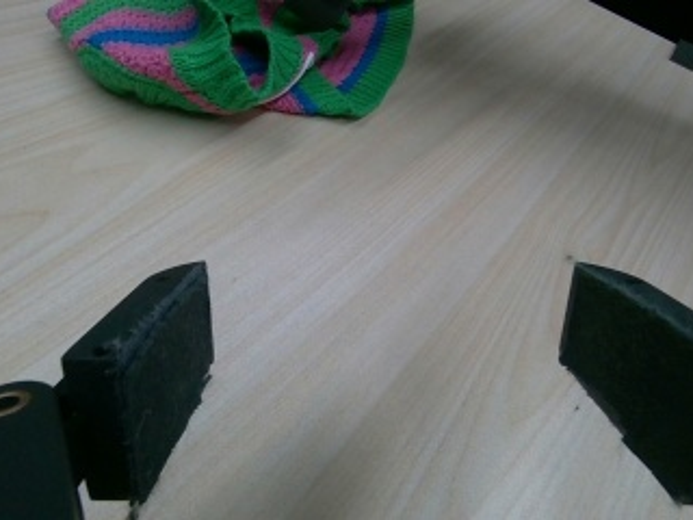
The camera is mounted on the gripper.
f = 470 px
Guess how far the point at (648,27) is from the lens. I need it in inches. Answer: Close to 16.8 in.
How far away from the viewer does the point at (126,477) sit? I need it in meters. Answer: The camera is 0.065 m from the point at (126,477).
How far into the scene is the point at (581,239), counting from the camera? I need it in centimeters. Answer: The camera is 21.8 cm from the point at (581,239).
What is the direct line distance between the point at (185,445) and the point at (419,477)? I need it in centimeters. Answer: Just about 6.9 cm.
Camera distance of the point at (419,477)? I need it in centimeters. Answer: Around 14.0 cm.
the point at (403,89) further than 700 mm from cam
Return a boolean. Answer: false
